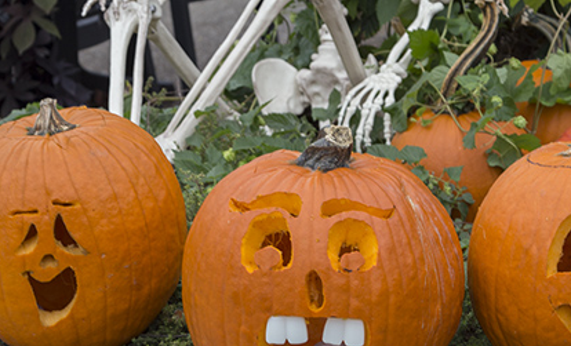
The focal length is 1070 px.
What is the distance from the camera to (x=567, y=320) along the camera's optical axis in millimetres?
1776

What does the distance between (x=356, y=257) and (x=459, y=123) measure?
872 mm

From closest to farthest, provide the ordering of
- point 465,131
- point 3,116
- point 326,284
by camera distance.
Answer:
point 326,284 < point 465,131 < point 3,116

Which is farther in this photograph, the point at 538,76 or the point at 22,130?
the point at 538,76

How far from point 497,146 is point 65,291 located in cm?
100

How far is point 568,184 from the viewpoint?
1773 millimetres

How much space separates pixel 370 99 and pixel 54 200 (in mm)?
907

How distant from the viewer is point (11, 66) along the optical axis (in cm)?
412

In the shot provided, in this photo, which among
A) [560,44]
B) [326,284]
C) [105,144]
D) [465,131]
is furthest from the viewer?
[560,44]

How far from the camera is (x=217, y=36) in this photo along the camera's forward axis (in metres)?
6.85

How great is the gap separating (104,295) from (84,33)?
2.82m

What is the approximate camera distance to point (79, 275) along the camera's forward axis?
77.1 inches

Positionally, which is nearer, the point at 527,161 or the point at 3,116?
the point at 527,161

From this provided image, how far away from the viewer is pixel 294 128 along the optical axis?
8.86ft

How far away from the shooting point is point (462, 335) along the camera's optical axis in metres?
2.10

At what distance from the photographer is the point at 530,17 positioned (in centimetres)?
270

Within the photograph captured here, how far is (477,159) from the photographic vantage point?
2439 mm

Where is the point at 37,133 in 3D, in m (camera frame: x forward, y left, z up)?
(2.02, 0.45, 0.07)

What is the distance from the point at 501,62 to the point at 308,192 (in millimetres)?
1564

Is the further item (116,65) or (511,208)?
(116,65)

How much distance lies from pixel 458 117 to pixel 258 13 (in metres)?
0.53

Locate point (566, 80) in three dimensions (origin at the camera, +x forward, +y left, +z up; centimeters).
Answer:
(250, -67, 22)

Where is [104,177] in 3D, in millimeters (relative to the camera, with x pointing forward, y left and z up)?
(1955, 323, -7)
